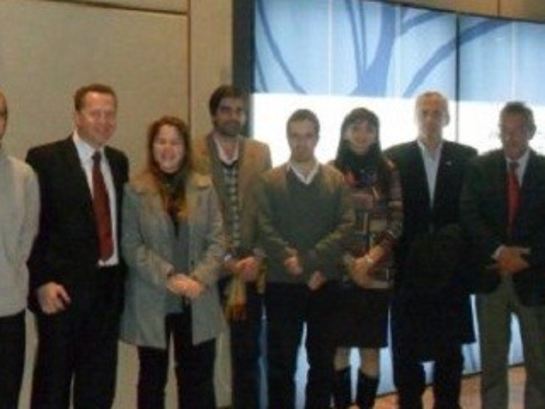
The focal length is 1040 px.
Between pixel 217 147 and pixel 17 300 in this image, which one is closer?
pixel 17 300

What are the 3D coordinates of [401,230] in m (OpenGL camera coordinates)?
(0.60, -0.12, -4.84)

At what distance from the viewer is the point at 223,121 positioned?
470 centimetres

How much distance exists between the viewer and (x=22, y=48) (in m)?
4.85

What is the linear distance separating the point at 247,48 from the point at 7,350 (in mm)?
2347

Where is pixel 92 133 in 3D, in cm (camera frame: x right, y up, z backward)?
(-72, 29, -417)

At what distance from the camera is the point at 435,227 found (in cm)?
507

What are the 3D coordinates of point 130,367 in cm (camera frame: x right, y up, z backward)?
(-74, -84, -535)

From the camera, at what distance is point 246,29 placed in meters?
5.62

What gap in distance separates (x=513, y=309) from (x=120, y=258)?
1892 mm

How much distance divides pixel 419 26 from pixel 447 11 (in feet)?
0.89

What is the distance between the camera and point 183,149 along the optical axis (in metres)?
4.31

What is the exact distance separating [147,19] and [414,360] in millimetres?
2171

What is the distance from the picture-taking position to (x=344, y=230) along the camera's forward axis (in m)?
4.70

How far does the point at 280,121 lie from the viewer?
5778 mm

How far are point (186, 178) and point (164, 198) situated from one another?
0.14 meters

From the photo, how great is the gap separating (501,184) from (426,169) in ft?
1.36

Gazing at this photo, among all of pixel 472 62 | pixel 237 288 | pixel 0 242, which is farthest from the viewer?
pixel 472 62

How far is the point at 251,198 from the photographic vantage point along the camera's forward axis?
185 inches

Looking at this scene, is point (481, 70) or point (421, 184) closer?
point (421, 184)

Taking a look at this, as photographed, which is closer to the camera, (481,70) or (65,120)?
(65,120)

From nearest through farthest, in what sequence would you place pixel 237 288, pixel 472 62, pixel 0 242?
pixel 0 242
pixel 237 288
pixel 472 62

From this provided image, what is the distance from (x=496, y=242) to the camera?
15.8 feet
